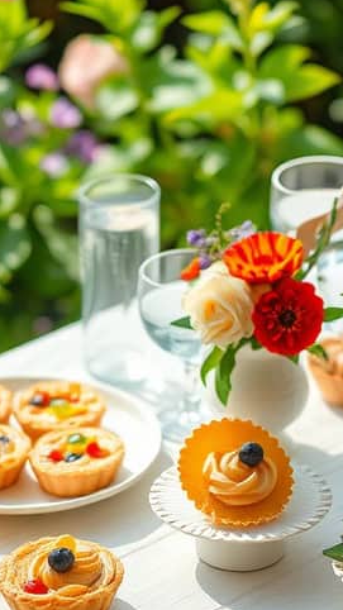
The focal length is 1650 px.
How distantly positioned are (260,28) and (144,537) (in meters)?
1.18

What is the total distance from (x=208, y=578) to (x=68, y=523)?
0.19 m

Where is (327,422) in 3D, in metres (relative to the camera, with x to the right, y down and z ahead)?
(0.19, 0.14, 1.97)

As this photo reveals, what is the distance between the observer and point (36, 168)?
9.80ft

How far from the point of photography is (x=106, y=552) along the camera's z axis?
1672mm

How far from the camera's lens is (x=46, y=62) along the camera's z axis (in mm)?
4350

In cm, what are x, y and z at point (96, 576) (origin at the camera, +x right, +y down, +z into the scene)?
(-7, 27, 164)

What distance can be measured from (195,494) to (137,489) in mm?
161

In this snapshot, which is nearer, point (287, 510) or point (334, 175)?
point (287, 510)

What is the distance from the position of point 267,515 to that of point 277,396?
0.62 feet

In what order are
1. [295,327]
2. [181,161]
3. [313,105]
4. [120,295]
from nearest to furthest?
[295,327] → [120,295] → [181,161] → [313,105]

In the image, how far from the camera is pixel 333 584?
1.68 meters

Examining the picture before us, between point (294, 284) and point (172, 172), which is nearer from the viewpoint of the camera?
point (294, 284)

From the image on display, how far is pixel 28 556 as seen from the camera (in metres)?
1.67

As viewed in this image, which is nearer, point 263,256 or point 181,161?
point 263,256

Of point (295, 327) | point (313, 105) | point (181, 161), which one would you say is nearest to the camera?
point (295, 327)

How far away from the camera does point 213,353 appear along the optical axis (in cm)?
178

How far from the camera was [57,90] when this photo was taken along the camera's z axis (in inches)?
159

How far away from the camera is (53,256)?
311 cm

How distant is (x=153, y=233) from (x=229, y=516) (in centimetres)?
53

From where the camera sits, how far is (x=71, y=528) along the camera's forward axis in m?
1.79

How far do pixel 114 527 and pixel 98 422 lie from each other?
0.57ft

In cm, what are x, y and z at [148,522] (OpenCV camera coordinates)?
(-2, 24, 180)
